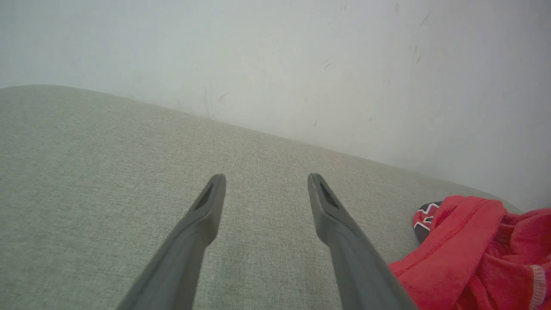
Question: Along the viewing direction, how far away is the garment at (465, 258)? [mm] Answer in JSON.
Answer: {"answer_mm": 162}

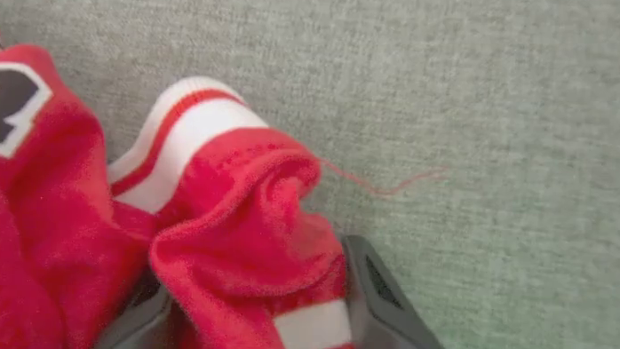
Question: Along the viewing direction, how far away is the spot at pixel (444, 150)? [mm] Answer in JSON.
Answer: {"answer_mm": 101}

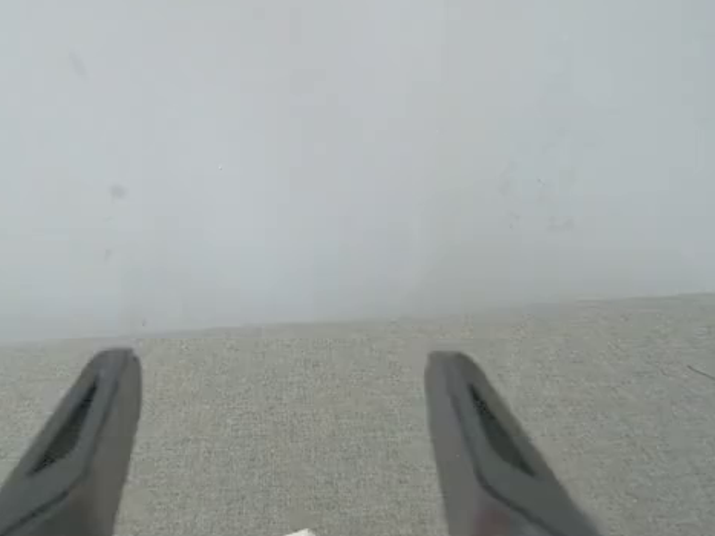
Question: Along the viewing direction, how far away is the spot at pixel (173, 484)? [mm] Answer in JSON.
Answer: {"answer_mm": 325}

